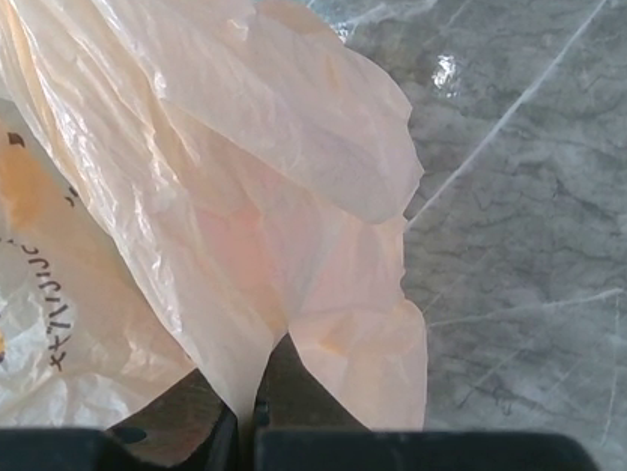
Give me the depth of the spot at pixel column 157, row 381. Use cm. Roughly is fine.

16cm

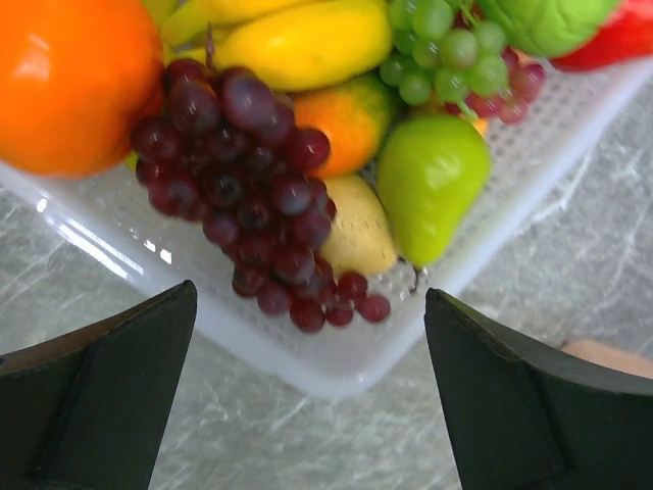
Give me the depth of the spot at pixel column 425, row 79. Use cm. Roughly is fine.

23cm

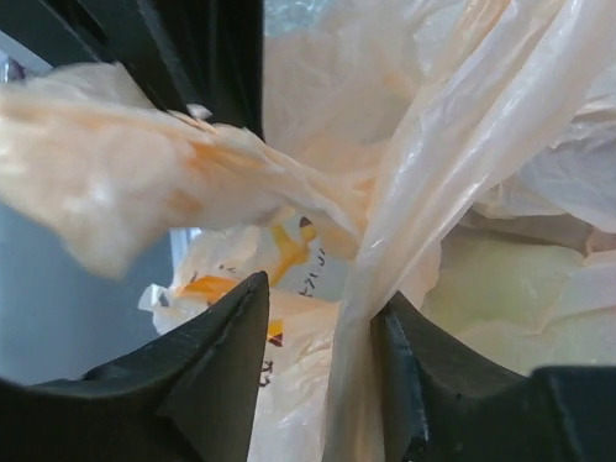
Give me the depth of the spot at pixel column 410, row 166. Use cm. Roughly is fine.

12cm

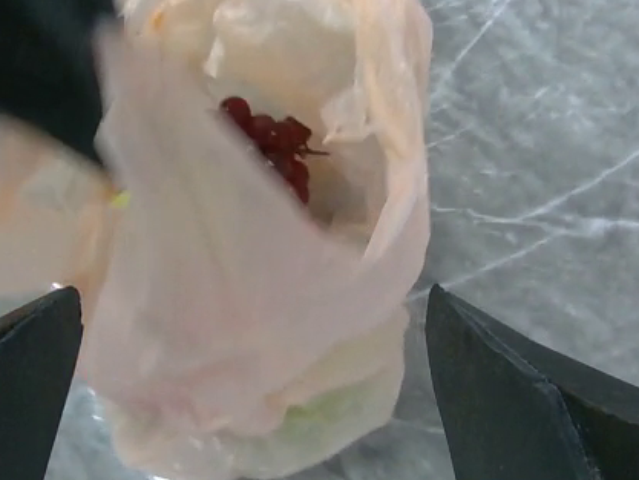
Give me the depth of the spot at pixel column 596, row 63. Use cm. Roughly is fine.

45cm

